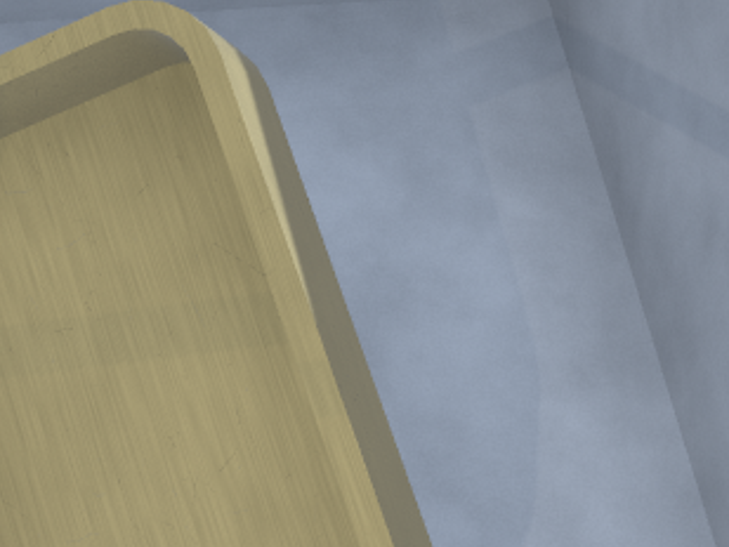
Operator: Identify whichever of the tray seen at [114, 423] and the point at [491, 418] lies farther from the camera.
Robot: point at [491, 418]
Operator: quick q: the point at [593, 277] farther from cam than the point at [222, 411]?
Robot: Yes
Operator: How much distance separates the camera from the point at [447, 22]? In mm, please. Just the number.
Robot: 709
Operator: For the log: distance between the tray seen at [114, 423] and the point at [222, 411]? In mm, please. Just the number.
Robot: 29
